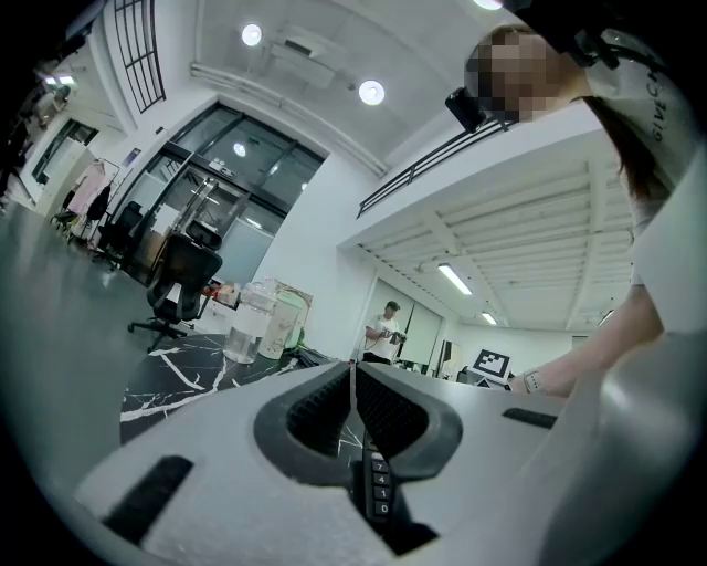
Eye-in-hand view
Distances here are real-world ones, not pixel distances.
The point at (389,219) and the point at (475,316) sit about four hundred eighty-seven centimetres from each other.
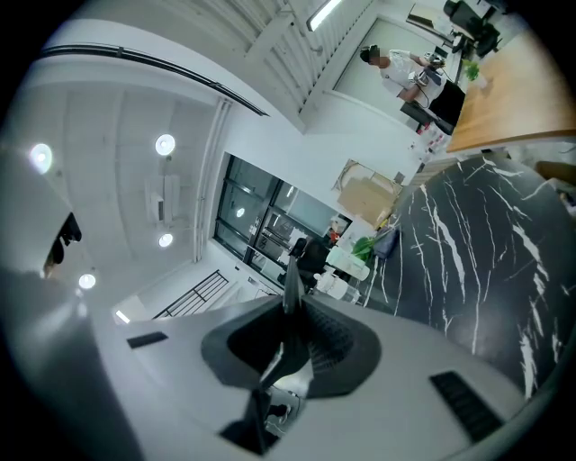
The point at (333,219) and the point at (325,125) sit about two hundred fourteen centimetres from each other.
